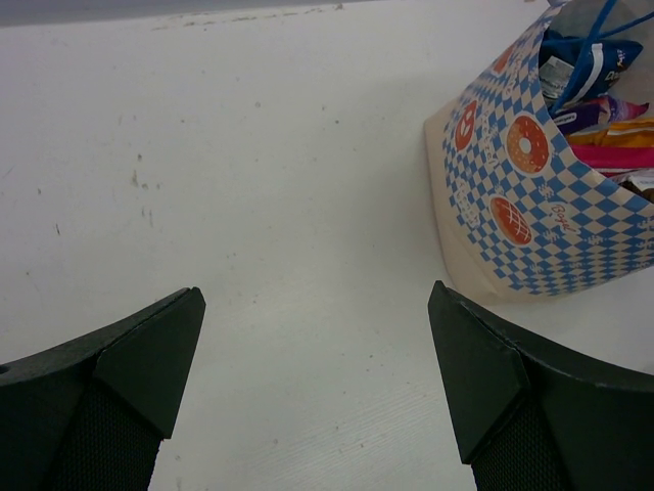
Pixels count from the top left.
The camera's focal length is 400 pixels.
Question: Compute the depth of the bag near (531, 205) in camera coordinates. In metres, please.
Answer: Approximately 0.352 m.

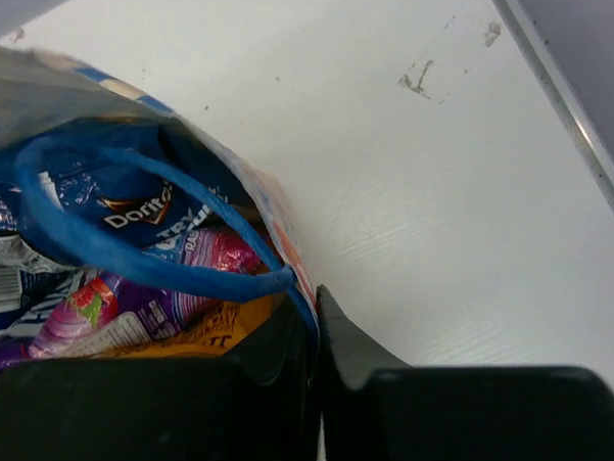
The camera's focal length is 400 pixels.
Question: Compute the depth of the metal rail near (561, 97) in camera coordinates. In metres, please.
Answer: Approximately 0.352 m.

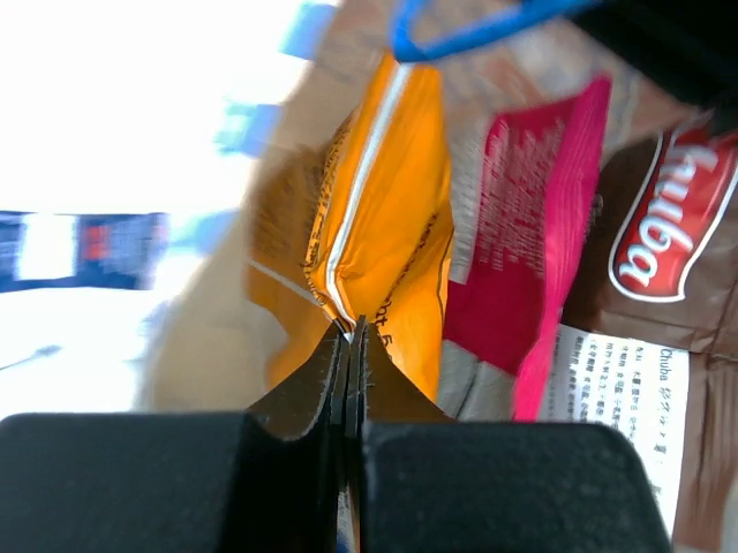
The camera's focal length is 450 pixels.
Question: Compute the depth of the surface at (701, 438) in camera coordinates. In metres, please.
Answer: Approximately 0.157 m.

